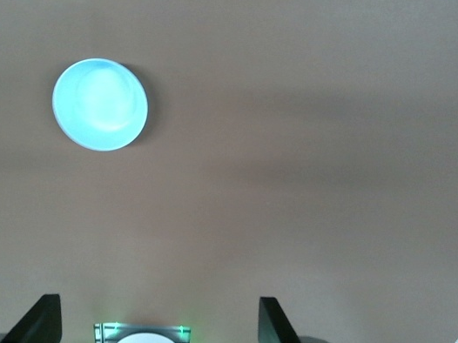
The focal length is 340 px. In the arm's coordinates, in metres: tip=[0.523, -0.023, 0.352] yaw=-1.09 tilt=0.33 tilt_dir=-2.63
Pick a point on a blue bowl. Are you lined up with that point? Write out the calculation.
Blue bowl: at (100, 103)
Spot straight below the gripper: (172, 116)
Gap right in the image ≈ -0.101 m
Gap up in the image ≈ 0.020 m
Image right, in the arm's axes = (cos(yaw), sin(yaw)) = (cos(-1.09), sin(-1.09)) = (0.462, -0.887)
Image up, in the arm's axes = (-sin(yaw), cos(yaw)) = (0.887, 0.462)
Move = gap right × image right + gap up × image up = -0.101 × (0.462, -0.887) + 0.020 × (0.887, 0.462) = (-0.029, 0.099) m
Goal = tip + move = (0.523, -0.023) + (-0.029, 0.099) = (0.494, 0.076) m
Length of the move = √((-0.029)² + 0.099²) = 0.103 m
Lined up (within 0.02 m)? 0.103 ≥ 0.02, so no
